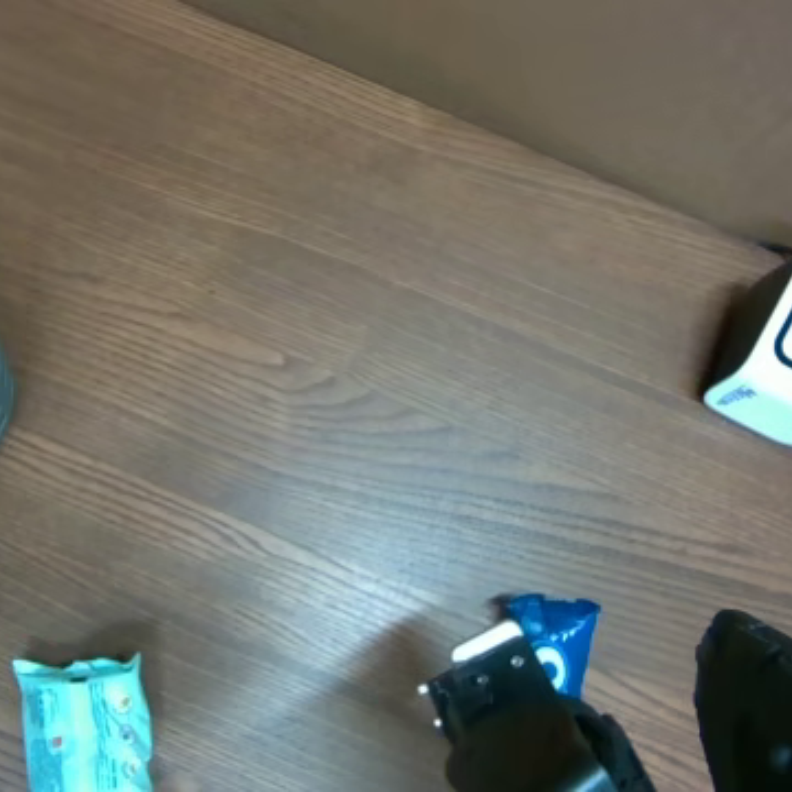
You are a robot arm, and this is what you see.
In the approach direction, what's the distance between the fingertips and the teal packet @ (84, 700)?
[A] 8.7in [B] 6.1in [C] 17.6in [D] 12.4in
[A] 8.7in
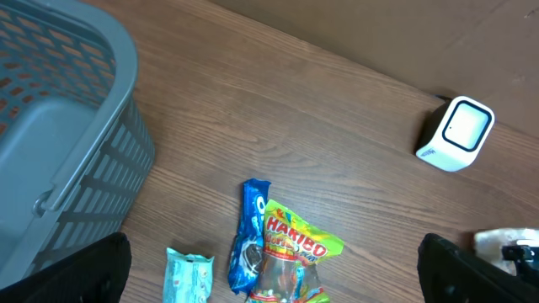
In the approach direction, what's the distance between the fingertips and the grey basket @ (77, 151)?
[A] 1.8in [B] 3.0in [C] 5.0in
[C] 5.0in
